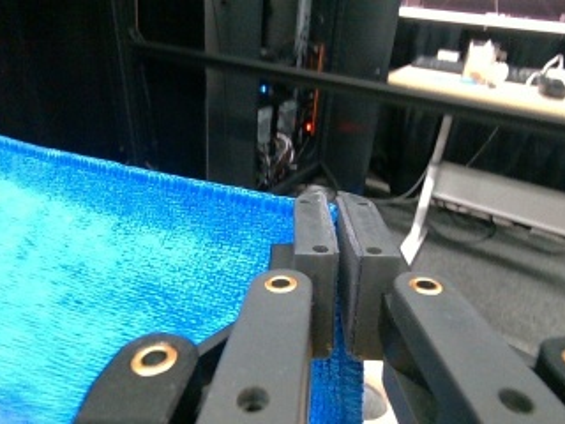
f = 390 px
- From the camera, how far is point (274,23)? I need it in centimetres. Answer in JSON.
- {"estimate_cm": 175.2}
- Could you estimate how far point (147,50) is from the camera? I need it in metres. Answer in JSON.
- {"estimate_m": 1.277}
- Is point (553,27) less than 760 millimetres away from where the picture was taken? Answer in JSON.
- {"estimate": false}
